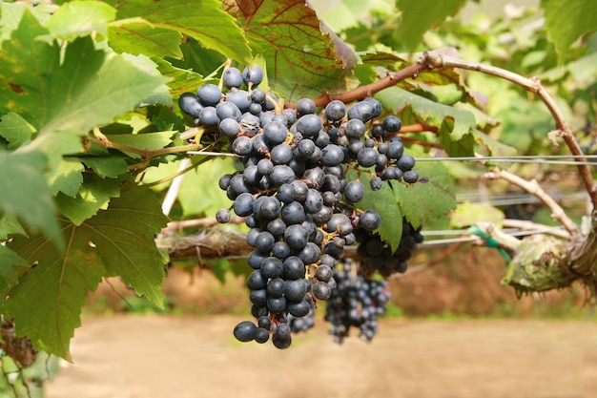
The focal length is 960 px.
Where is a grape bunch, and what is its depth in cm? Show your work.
Location: (297, 189)
Endpoints: (258, 67), (289, 345)
Size in the image = √((289 - 258)² + (345 - 67)²) = 280 px
True size ≈ 17.1 cm
Depth = focal length × true size / size in the image = 960 × 17.1 / 280 = 58.6 cm
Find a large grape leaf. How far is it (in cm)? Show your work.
Location: (86, 267)
Endpoints: (15, 324), (160, 210)
Size in the image = √((160 - 15)² + (324 - 210)²) = 184 px
True size ≈ 12.6 cm
Depth = focal length × true size / size in the image = 960 × 12.6 / 184 = 65.7 cm
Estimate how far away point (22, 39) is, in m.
0.51
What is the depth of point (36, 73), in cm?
52.0
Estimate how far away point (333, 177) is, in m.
0.60
